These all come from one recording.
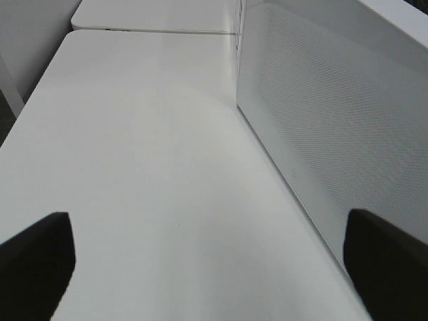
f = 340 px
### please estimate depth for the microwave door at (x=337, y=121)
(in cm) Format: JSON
{"value_cm": 28.3}

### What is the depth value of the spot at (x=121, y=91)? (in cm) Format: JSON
{"value_cm": 49.2}

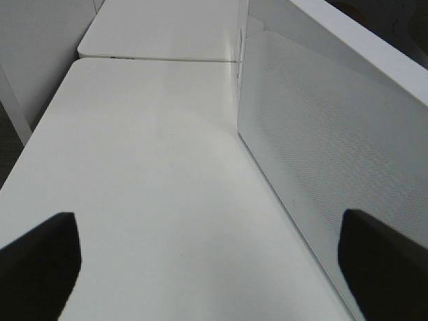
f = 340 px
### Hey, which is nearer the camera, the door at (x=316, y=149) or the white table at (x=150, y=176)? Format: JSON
{"value": "door"}

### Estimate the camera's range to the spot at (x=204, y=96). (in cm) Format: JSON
{"value_cm": 52.3}

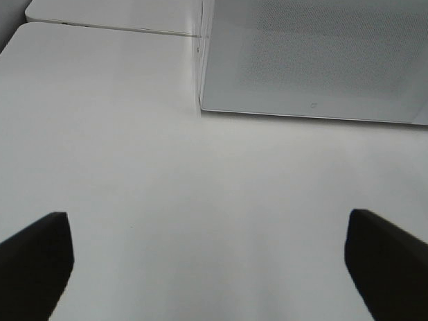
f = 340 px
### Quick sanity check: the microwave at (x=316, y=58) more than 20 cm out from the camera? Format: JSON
{"value": true}

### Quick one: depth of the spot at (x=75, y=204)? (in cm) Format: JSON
{"value_cm": 40.1}

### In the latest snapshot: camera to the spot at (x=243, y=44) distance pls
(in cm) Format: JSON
{"value_cm": 43.0}

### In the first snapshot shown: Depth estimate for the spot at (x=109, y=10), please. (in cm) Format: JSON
{"value_cm": 65.4}

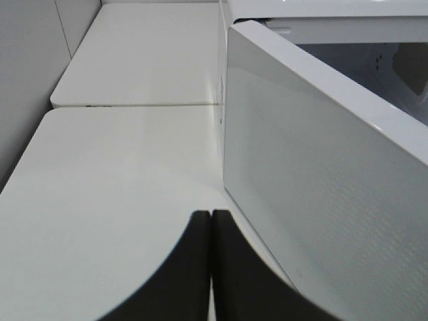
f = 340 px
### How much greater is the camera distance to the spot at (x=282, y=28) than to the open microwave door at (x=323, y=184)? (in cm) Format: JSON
{"value_cm": 6.3}

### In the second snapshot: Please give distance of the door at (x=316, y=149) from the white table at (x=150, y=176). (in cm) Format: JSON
{"value_cm": 19.4}

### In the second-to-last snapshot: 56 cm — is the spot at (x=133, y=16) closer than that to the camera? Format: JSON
{"value": false}

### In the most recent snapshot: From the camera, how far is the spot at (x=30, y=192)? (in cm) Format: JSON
{"value_cm": 51.4}

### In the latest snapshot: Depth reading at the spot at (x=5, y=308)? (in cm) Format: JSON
{"value_cm": 38.5}

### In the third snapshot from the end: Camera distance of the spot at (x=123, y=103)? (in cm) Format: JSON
{"value_cm": 50.7}

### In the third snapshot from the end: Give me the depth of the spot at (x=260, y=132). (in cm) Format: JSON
{"value_cm": 41.2}

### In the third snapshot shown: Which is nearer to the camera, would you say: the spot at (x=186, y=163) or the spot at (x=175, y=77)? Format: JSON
{"value": "spot at (x=186, y=163)"}

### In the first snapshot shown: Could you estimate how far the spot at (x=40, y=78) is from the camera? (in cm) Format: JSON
{"value_cm": 55.6}

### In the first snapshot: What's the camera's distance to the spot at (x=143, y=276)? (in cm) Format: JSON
{"value_cm": 31.1}

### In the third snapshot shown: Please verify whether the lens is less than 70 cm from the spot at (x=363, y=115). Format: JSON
{"value": true}

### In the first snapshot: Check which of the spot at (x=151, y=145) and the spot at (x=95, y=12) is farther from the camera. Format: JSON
{"value": "spot at (x=95, y=12)"}

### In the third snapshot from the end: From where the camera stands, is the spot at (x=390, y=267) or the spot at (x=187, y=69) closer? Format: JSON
{"value": "spot at (x=390, y=267)"}

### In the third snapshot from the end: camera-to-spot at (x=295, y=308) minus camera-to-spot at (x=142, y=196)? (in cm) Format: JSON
{"value_cm": -8.2}

